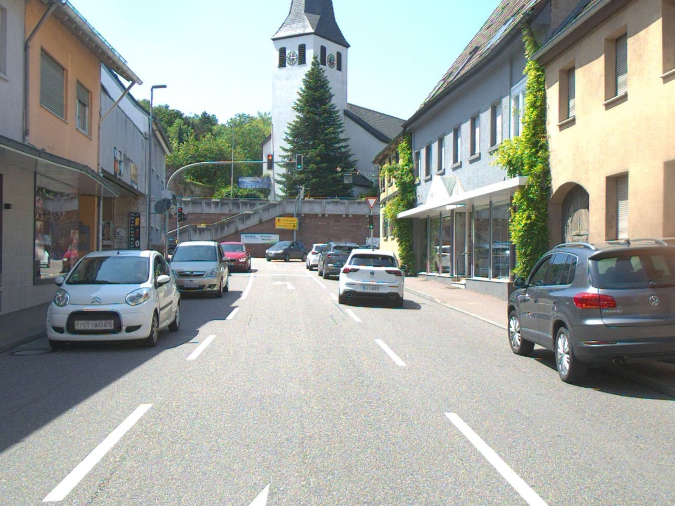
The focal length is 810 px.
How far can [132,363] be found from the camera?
10913 mm

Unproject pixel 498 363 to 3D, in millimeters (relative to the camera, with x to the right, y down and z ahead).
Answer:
(2264, 1482, 11318)

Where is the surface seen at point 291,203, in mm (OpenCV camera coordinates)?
(-4228, -4349, 74235)

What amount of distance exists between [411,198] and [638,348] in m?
27.5

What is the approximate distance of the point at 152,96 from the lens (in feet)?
122

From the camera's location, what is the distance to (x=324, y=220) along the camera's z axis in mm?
74848

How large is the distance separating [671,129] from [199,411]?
971cm

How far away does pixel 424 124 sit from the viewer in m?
34.8

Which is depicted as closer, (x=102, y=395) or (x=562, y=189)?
(x=102, y=395)

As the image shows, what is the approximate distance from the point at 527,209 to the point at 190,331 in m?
9.26

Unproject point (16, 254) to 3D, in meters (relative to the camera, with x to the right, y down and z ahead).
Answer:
(-6.74, 0.02, 17.03)

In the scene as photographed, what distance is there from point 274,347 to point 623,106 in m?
8.18

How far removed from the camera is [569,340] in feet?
33.3

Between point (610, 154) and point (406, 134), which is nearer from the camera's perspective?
point (610, 154)

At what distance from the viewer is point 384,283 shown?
20.8 meters

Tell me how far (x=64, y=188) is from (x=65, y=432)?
1682cm

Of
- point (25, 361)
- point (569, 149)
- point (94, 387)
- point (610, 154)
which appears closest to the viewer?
point (94, 387)

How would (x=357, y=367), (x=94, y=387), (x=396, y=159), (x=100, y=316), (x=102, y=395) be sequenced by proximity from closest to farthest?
(x=102, y=395) < (x=94, y=387) < (x=357, y=367) < (x=100, y=316) < (x=396, y=159)

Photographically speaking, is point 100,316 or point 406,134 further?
point 406,134

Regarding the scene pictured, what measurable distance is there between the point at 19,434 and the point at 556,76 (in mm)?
15588

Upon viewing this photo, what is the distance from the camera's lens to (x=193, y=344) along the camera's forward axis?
1280 centimetres

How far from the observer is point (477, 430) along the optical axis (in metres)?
6.98

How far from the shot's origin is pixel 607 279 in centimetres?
959
